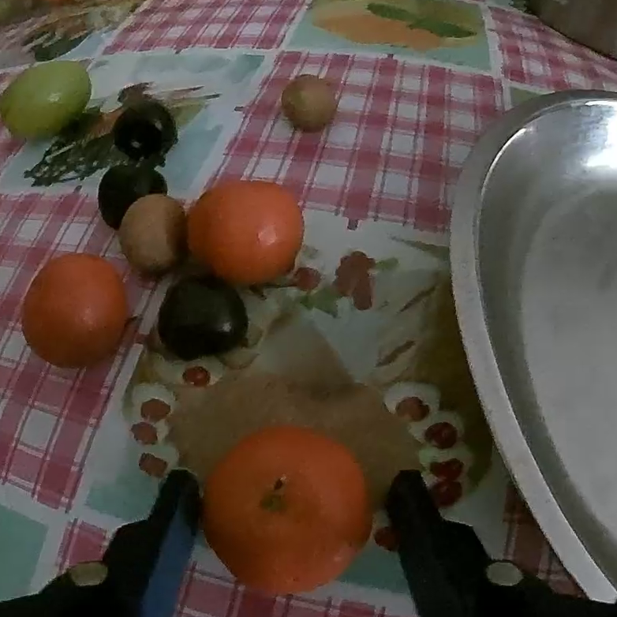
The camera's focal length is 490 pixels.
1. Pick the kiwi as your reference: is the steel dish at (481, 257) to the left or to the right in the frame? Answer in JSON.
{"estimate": "right"}
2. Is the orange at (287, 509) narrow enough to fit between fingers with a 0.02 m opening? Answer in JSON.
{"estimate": false}
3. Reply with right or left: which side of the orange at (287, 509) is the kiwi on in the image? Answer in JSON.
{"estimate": "left"}
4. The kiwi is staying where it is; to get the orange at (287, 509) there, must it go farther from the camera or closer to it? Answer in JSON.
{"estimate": "farther"}
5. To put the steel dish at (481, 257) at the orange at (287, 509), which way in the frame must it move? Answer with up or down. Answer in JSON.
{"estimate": "down"}
